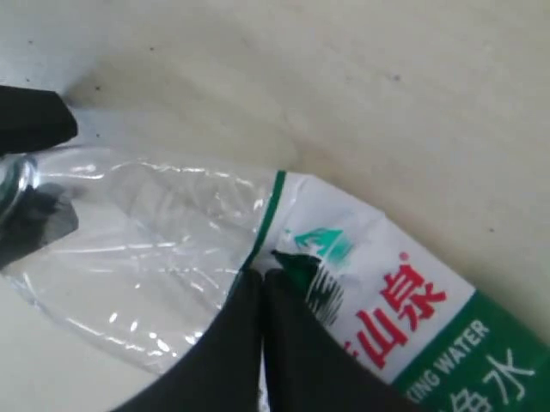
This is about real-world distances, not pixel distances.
Can you estimate how far the spot at pixel (x=199, y=382) is from the spot at pixel (x=46, y=365)? -> distance from the spot at pixel (x=46, y=365) to the spot at pixel (x=199, y=382) is roughly 143 mm
Along the viewing direction, how far away is the spot at pixel (x=46, y=365)? -> The camera depth at the spot at pixel (x=46, y=365) is 175 mm.
Is it the case that the spot at pixel (x=83, y=394) lies farther from the camera than the spot at pixel (x=524, y=269)? -> yes
